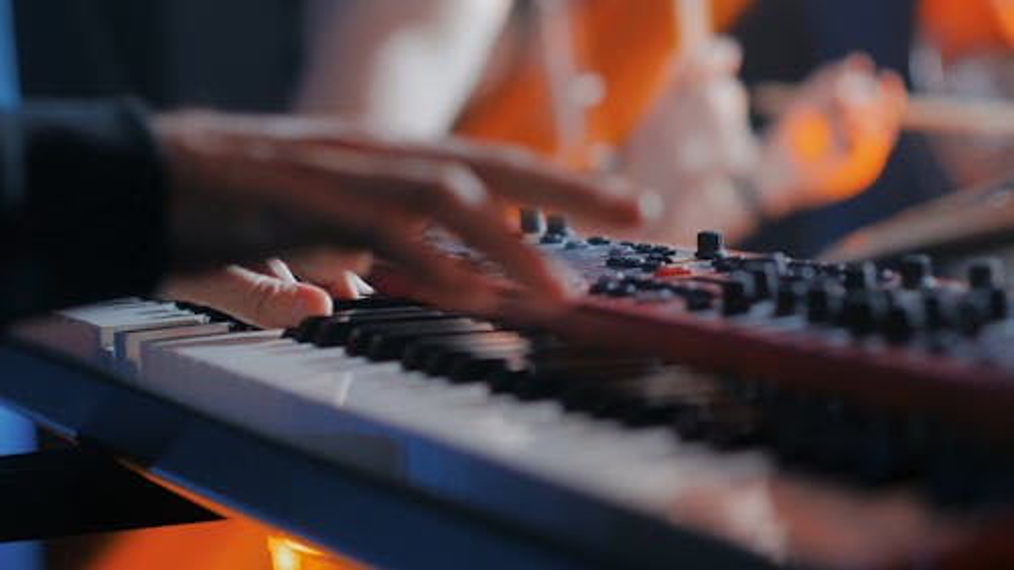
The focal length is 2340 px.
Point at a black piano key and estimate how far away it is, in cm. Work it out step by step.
Position in the image: (406, 333)
Endpoints: (345, 343), (491, 325)
Apparent size = √((491 − 345)² + (343 − 325)²) = 147 px
Real size ≈ 6.5 cm
Depth = focal length × real size / apparent size = 2340 × 6.5 / 147 = 103.5 cm
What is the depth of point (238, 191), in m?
0.847
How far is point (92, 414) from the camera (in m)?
1.145
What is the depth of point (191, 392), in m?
1.047
